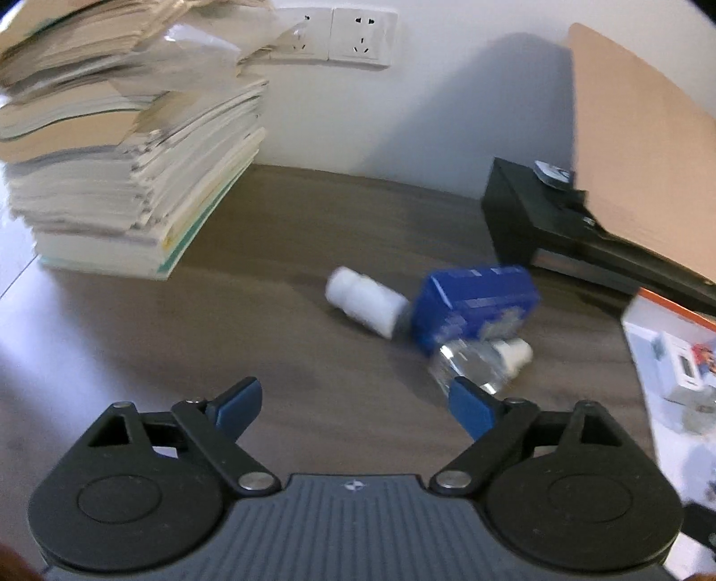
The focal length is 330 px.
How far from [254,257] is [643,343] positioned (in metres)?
0.429

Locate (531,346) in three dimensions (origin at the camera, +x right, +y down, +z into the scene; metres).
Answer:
(0.151, 0.035, 0.260)

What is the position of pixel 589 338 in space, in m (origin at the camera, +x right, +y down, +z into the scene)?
(0.230, 0.033, 0.273)

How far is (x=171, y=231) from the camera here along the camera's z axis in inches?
9.73

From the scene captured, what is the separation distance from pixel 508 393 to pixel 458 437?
0.186ft

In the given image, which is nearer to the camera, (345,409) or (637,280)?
(345,409)

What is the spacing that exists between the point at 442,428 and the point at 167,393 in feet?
0.606

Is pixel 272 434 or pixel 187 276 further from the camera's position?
pixel 187 276

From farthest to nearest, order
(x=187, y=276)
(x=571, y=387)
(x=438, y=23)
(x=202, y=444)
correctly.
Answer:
(x=438, y=23) > (x=187, y=276) > (x=571, y=387) > (x=202, y=444)

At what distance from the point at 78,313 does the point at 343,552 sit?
312 mm

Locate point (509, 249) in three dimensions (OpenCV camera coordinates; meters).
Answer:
(0.155, -0.057, 0.312)

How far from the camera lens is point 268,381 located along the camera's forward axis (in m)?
0.213

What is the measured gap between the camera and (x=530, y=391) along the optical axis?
0.227 meters

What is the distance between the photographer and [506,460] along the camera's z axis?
71 mm

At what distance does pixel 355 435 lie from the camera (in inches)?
7.61

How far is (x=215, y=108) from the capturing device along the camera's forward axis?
26.4 cm

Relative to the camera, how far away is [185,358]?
8.50 inches

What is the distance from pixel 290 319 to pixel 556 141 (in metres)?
0.434

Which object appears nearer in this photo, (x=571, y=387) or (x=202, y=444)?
(x=202, y=444)

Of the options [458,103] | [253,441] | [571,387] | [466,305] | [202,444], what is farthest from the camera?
[458,103]

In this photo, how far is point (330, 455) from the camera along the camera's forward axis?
0.182 meters

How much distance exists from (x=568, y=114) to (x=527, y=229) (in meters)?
0.256

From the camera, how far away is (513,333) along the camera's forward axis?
0.268 m
